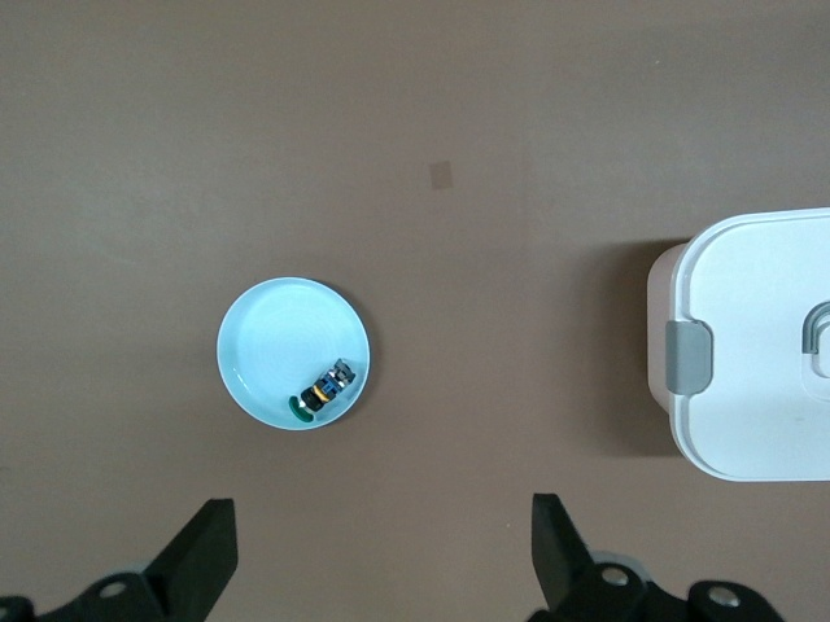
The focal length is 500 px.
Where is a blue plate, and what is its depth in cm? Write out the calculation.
Position in the image: (272, 337)
Endpoints: (217, 353), (370, 353)
Size in the image = 370 - 217 = 153 px
Physical size: about 18.7 cm
Distance from the camera = focal length * physical size / size in the image = 500 * 18.7 / 153 = 61.1 cm
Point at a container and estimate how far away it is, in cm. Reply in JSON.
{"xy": [764, 350], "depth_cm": 42.8}
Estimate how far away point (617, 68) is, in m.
0.55
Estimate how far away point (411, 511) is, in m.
0.63
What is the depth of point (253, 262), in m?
0.60
